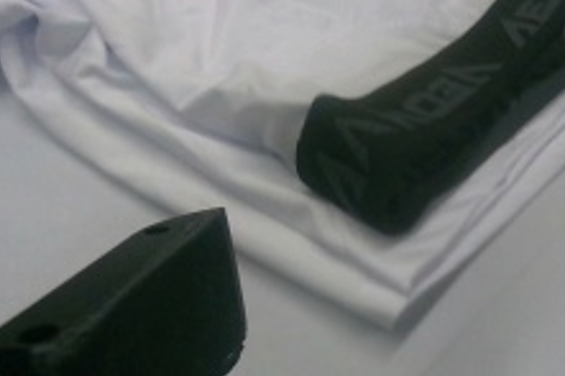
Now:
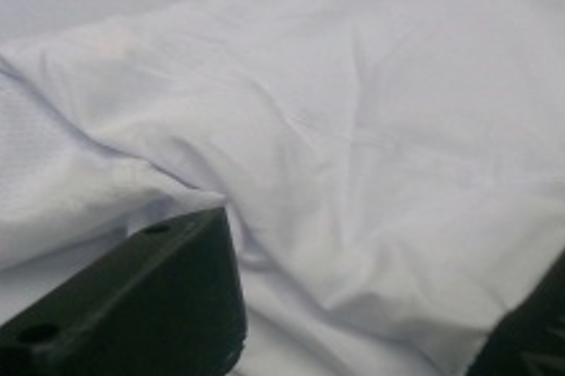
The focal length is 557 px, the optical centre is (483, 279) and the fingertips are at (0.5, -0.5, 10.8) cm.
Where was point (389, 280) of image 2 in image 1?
[234, 81]
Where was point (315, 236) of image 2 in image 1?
[176, 59]
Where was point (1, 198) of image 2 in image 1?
out of view
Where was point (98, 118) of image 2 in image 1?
out of view
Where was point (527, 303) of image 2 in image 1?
[358, 99]
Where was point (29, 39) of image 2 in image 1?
out of view
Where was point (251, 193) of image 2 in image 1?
[116, 19]
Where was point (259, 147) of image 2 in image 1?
out of view
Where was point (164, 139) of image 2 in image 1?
out of view
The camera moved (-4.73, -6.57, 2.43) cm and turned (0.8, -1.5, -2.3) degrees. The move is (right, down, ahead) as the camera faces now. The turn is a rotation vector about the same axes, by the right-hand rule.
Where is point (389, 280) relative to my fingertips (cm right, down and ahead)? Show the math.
Match in image 1: (234, 81)
Lens distortion: small
Without the rotation = (234, 81) rotated by (-0.8, 1.5, 2.3) degrees = (260, 82)
Disparity in y = 82 - 280 = -198 px
Pixels from centre = 82 - 279 = -197 px
Depth = (focal length * move down - pixels from centre * move ahead) / disparity = (557 * (-6.57) - (-197) * 2.43) / (-198) = (-3659.49 - (-478.71)) / (-198) = -3180.78 / (-198) = 16.1 cm
Right of the camera = (x - centre x) * depth / focal length = (389 - 483) * 16.1 / 557 = -2.7 cm
Down from the camera = (y - centre y) * depth / focal length = (280 - 279) * 16.1 / 557 = 0.0 cm
Offset = (right, down, depth) - fingertips = (-2.7, 0.0, 16.1) - (0.5, -0.5, 10.8) = (-3.2, 0.5, 5.3) cm
Between the fingers? no
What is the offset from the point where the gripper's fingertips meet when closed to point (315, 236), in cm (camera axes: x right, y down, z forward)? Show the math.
Match in image 1: (176, 59)
Lens distortion: small
Without the rotation = (176, 59) rotated by (-0.8, 1.5, 2.3) degrees = (205, 59)
Disparity in y = 59 - 236 = -177 px
Pixels from centre = 59 - 279 = -220 px
Depth = (focal length * move down - pixels from centre * move ahead) / disparity = (557 * (-6.57) - (-220) * 2.43) / (-177) = (-3659.49 - (-534.6)) / (-177) = -3124.89 / (-177) = 17.7 cm
Right of the camera = (x - centre x) * depth / focal length = (315 - 483) * 17.7 / 557 = -5.3 cm
Down from the camera = (y - centre y) * depth / focal length = (236 - 279) * 17.7 / 557 = -1.4 cm
Offset = (right, down, depth) - fingertips = (-5.3, -1.4, 17.7) - (0.5, -0.5, 10.8) = (-5.8, -0.9, 6.9) cm
Between the fingers? no
